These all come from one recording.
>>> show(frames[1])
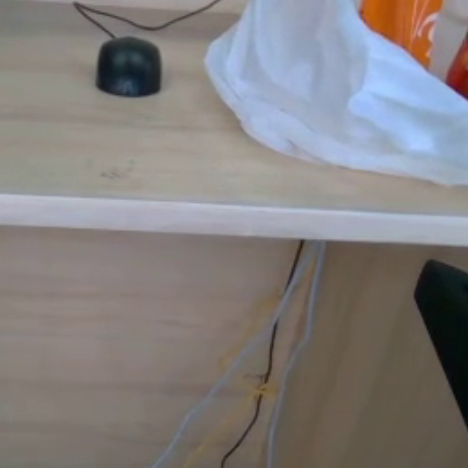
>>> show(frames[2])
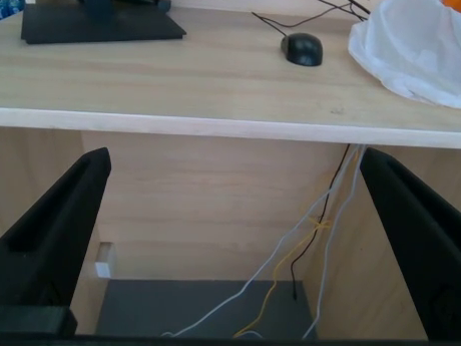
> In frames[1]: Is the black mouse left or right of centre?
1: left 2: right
1
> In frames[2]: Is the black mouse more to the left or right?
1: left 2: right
2
